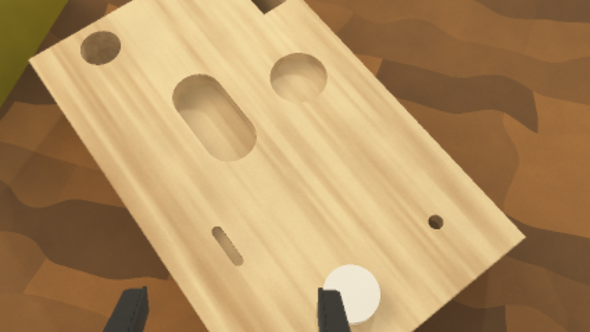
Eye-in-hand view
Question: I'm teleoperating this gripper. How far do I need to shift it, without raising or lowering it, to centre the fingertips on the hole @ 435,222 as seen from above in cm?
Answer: 8.4 centimetres

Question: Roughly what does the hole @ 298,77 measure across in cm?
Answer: 2.6 centimetres

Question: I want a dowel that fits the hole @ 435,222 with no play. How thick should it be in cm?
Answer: 0.6 centimetres

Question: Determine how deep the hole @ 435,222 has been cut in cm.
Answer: 0.8 centimetres

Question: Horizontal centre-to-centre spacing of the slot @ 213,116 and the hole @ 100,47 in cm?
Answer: 6.5 centimetres

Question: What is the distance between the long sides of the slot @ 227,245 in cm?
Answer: 0.4 centimetres

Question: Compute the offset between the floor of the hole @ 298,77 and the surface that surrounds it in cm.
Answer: 0.7 centimetres

